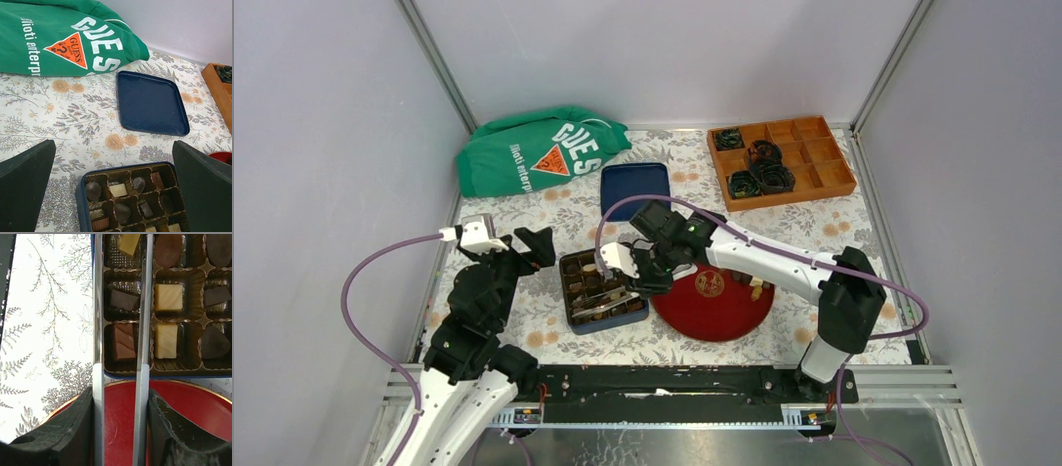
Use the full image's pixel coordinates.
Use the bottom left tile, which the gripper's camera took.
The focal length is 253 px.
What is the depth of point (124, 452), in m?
0.291
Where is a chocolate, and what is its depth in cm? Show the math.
Pixel: (168, 297)
Opposite edges: (168, 310), (169, 284)
Size in pixels = √((169 - 168)² + (310 - 284)²) = 26 px
Actual size ≈ 2.5 cm
Distance = focal length × actual size / size in pixels = 253 × 2.5 / 26 = 24.3 cm
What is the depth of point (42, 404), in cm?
28.0
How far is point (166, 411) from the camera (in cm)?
10.4
